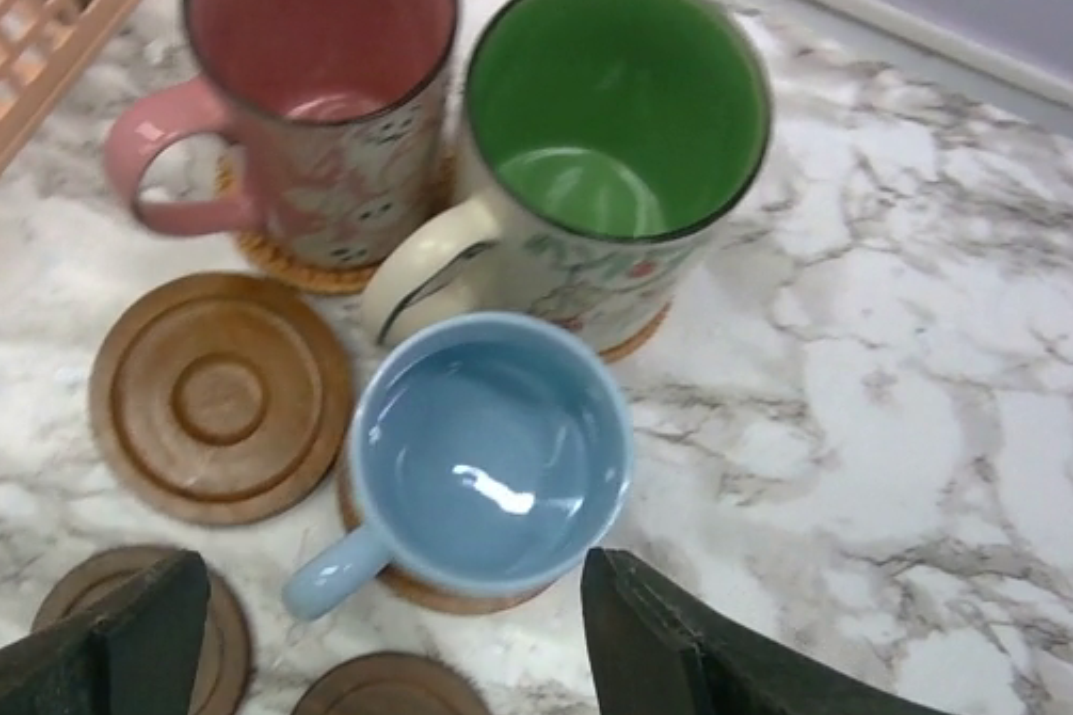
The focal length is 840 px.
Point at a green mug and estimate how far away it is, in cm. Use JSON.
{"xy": [615, 105], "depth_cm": 33.2}
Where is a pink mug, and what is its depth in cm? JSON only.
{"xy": [323, 41], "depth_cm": 31.6}
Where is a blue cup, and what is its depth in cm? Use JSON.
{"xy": [487, 455], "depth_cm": 35.0}
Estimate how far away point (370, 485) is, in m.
0.270
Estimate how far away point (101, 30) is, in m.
0.380
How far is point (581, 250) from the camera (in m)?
0.265
